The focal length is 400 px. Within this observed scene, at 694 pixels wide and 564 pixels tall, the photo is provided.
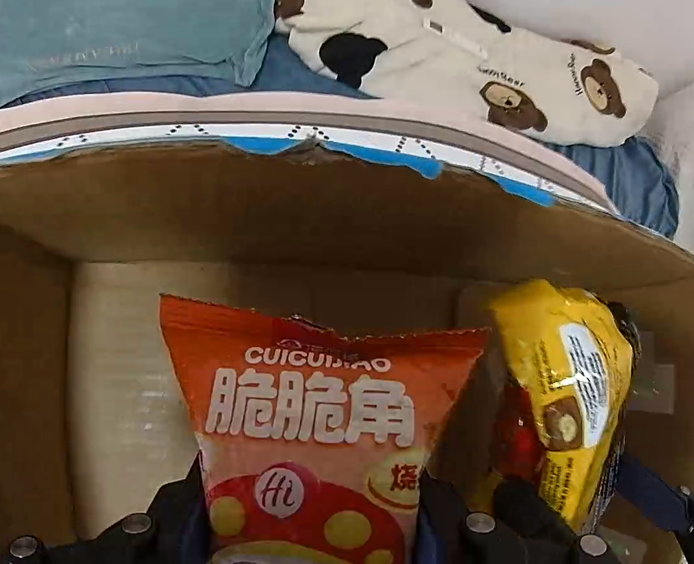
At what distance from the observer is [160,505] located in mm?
74

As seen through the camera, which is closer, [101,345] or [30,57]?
[101,345]

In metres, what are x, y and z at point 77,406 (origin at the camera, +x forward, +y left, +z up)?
(0.145, 0.123, -0.053)

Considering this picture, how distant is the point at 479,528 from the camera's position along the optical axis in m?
0.071

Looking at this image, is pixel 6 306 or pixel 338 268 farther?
pixel 338 268

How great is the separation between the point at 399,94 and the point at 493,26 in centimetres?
34.6

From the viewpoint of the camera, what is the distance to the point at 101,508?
13.8 cm

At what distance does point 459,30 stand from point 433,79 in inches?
6.76

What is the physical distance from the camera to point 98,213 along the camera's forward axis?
108 millimetres

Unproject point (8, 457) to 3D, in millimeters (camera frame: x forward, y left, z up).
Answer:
(94, 121, -59)

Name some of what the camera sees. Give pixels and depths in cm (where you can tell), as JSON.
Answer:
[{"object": "orange snack bag", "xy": [315, 420], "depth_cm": 8.5}, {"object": "teal pillow", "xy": [126, 8]}, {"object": "yellow packet", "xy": [560, 394], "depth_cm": 10.2}, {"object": "bear-print cushion", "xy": [495, 58], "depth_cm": 75.0}]

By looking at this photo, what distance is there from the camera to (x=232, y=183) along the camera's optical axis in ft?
0.334

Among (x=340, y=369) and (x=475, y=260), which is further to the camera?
(x=475, y=260)

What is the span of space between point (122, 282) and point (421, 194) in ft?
0.442

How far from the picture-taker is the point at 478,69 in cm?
74.5

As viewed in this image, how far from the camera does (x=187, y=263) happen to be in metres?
0.172

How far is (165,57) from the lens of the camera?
23.01 inches

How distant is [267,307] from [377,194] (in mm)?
89
